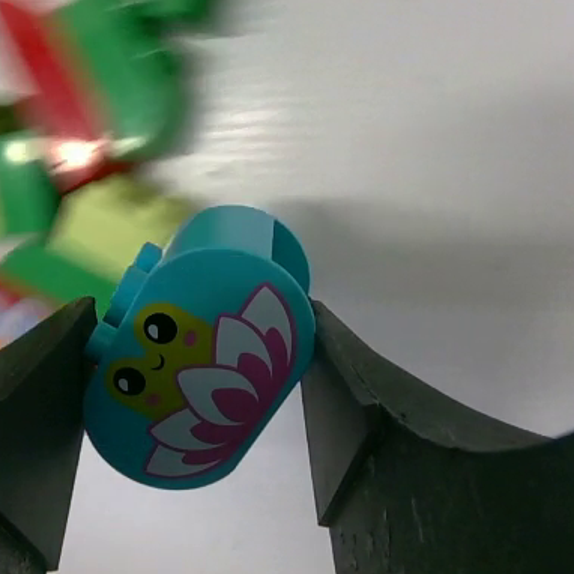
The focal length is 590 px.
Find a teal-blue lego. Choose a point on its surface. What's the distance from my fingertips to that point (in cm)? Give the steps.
Where the fingertips would meet: pixel (195, 315), depth: about 14.9 cm
Teal-blue lego: pixel (200, 344), depth: about 11.8 cm
Ahead = object depth - fingertip depth = 11.8 - 14.9 = -3.1 cm
Right of the fingertips: about 0.2 cm
Down from the fingertips: about 0.2 cm
Total distance = sqrt(ahead^2 + right^2 + down^2) = sqrt((-3.1)^2 + 0.2^2 + 0.2^2) = 3.1 cm
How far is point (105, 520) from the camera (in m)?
0.226
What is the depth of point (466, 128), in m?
0.180
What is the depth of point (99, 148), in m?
0.173
